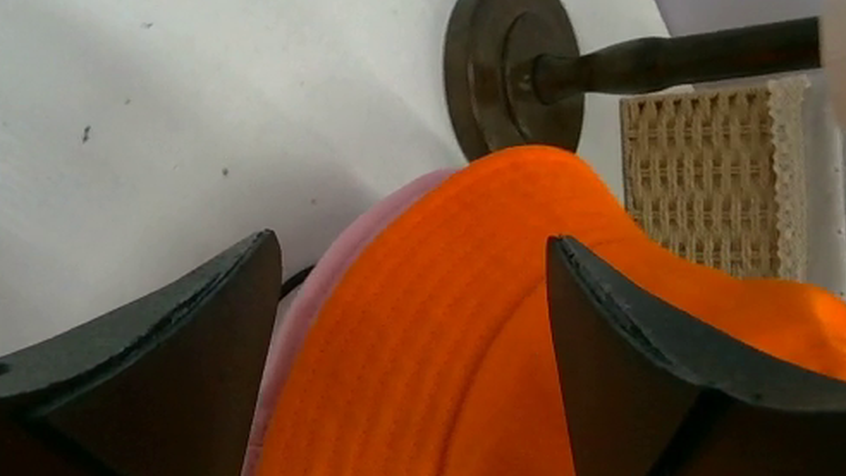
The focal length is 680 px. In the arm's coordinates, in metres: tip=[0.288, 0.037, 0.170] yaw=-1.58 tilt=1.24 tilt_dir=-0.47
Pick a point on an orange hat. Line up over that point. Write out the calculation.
Orange hat: pixel (416, 452)
Going straight down, the gripper lands at: (86, 244)
Gap right in the picture ≈ 0.035 m
Gap up in the picture ≈ -0.056 m
Picture right, in the arm's axes = (cos(yaw), sin(yaw)) = (cos(-1.58), sin(-1.58)) = (-0.009, -1.000)
Picture up, in the arm's axes = (-sin(yaw), cos(yaw)) = (1.000, -0.009)
Move = gap right × picture right + gap up × picture up = 0.035 × (-0.009, -1.000) + (-0.056) × (1.000, -0.009) = (-0.056, -0.034) m
New position = tip + move = (0.288, 0.037) + (-0.056, -0.034) = (0.232, 0.003) m
Distance to move = √((-0.056)² + (-0.034)²) = 0.066 m
Lined up already (within 0.02 m)? 0.066 ≥ 0.02, so no
